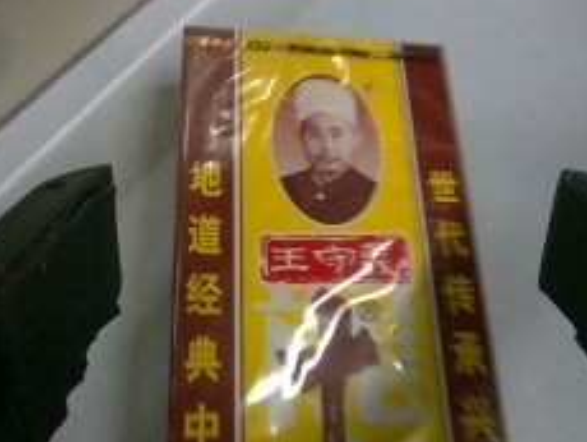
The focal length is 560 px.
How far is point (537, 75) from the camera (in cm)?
15.8
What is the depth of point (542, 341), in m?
0.128
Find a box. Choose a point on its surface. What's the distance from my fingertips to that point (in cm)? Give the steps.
Where the fingertips would meet: at (328, 219), depth ~ 11.4 cm
Box: at (335, 389), depth ~ 9.4 cm
Ahead = object depth - fingertip depth = 9.4 - 11.4 = -2.0 cm
Right of the fingertips ~ 0.0 cm
Down from the fingertips ~ 2.8 cm
Total distance = sqrt(ahead**2 + right**2 + down**2) = sqrt((-2.0)**2 + 0.0**2 + 2.8**2) = 3.4 cm
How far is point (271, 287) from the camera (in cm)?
9.9
